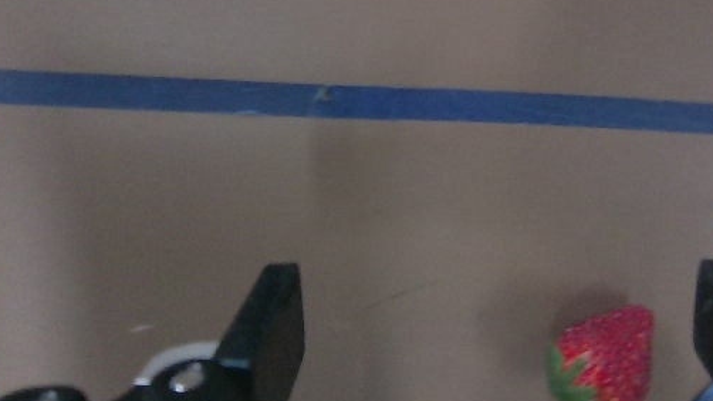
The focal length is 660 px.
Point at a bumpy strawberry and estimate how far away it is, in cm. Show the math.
Position in the image: (600, 360)
Endpoints: (550, 384), (651, 352)
Size in pixels = √((651 - 550)² + (384 - 352)²) = 106 px
Actual size ≈ 3.5 cm
Distance = focal length · actual size / size in pixels = 660 · 3.5 / 106 = 21.8 cm
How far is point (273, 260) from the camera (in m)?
0.21
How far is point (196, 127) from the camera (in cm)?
19.8
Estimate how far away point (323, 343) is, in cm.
22.1
